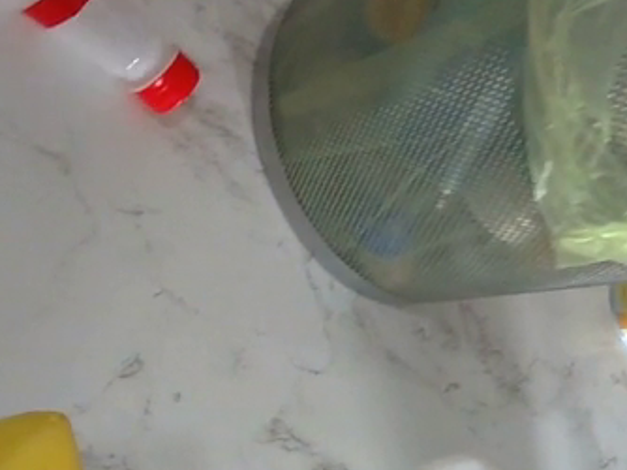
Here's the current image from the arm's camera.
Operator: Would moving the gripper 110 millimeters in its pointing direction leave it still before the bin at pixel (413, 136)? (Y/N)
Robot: Y.
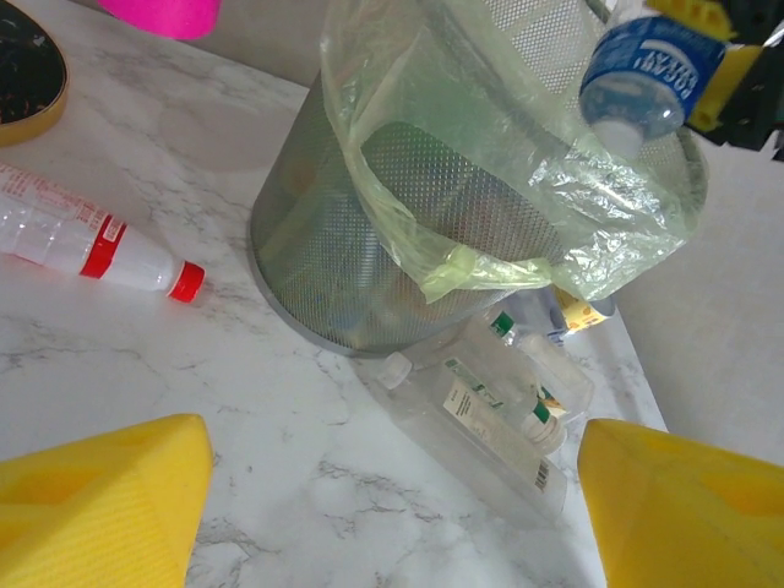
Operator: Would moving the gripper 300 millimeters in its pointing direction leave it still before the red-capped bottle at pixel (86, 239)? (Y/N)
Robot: N.
